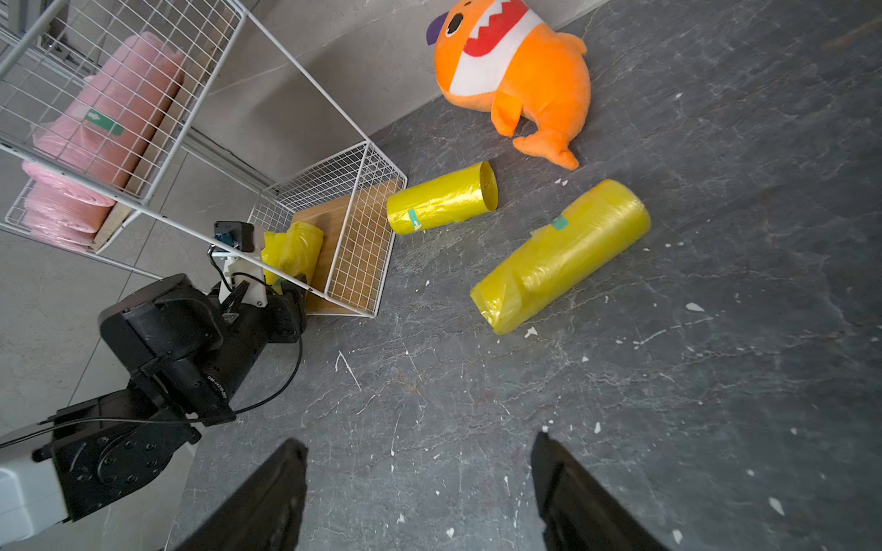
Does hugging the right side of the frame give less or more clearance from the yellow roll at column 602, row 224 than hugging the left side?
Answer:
Less.
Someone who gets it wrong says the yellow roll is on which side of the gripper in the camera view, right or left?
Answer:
Left.
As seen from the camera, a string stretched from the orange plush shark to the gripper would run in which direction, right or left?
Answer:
Left.
